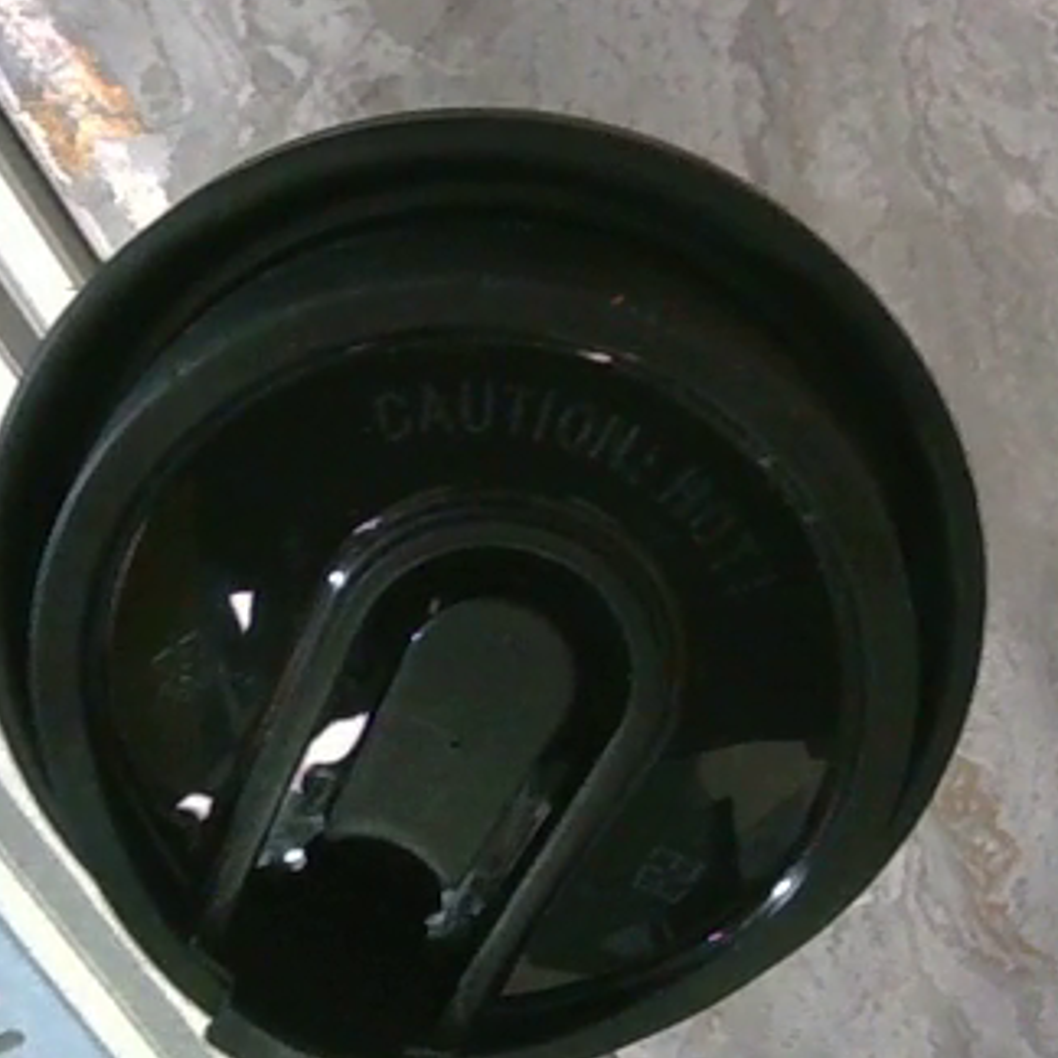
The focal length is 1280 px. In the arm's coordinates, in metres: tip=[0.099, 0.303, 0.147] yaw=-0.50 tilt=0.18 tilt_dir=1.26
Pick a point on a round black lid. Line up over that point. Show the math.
Round black lid: at (484, 533)
Where the gripper would land: (501, 856)
Offset right in the image ≈ -0.001 m
Offset up in the image ≈ 0.028 m
Image right, in the arm's axes = (cos(yaw), sin(yaw)) = (cos(-0.50), sin(-0.50)) = (0.878, -0.479)
Image up, in the arm's axes = (-sin(yaw), cos(yaw)) = (0.479, 0.878)
Move = offset right × image right + offset up × image up = -0.001 × (0.878, -0.479) + 0.028 × (0.479, 0.878) = (0.013, 0.025) m
Target = tip + move = (0.099, 0.303) + (0.013, 0.025) = (0.112, 0.328) m
Length of the move = √(0.013² + 0.025²) = 0.028 m
Lined up before the move (within 0.02 m)? 0.028 ≥ 0.02, so no
